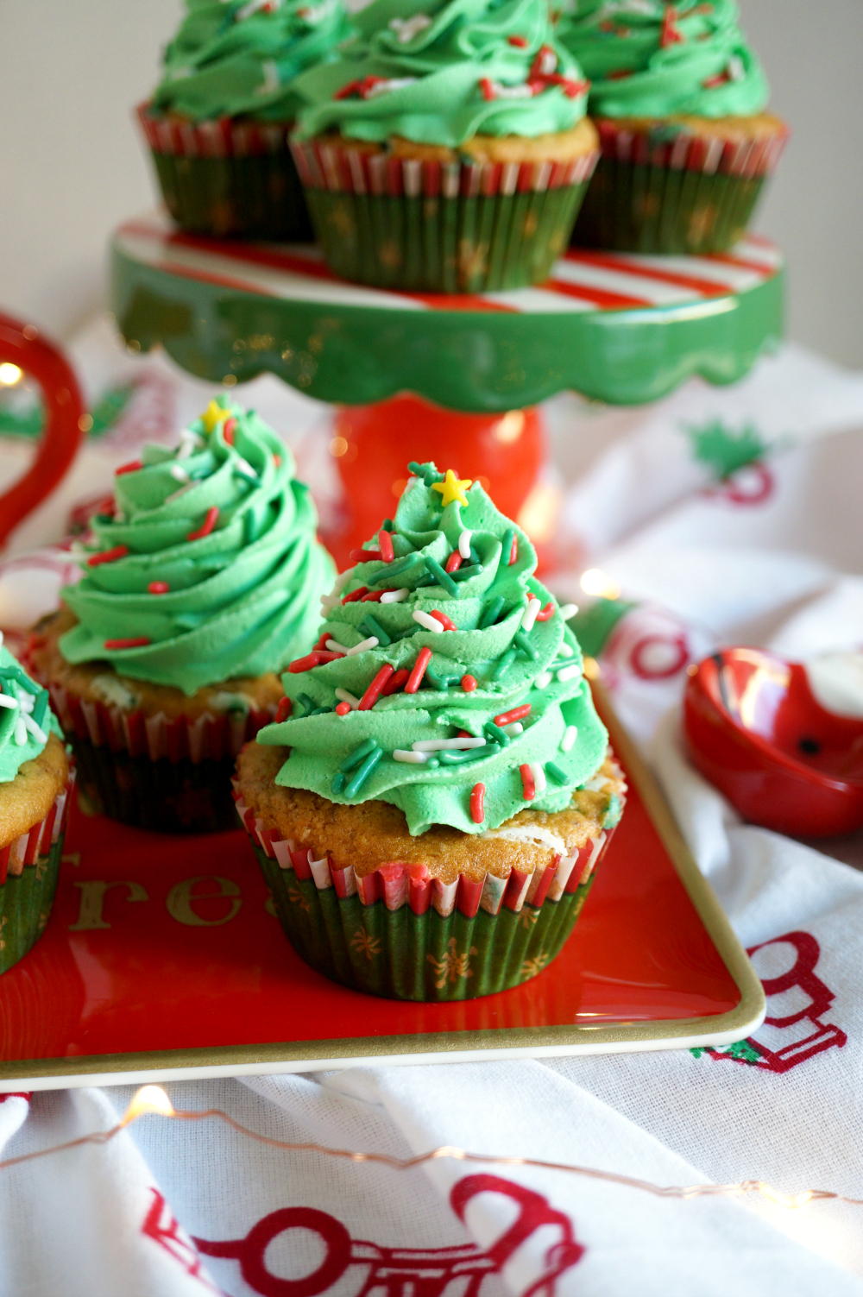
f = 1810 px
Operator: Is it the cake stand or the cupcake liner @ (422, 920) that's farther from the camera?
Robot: the cake stand
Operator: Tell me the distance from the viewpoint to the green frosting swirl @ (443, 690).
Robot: 32.5 centimeters
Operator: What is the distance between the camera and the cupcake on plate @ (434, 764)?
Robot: 31.9 centimeters
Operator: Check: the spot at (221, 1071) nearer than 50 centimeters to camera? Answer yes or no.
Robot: yes
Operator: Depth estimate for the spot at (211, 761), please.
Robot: 38.0 centimeters
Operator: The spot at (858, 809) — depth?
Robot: 39.8 centimeters
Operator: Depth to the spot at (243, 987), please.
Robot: 33.7 centimeters
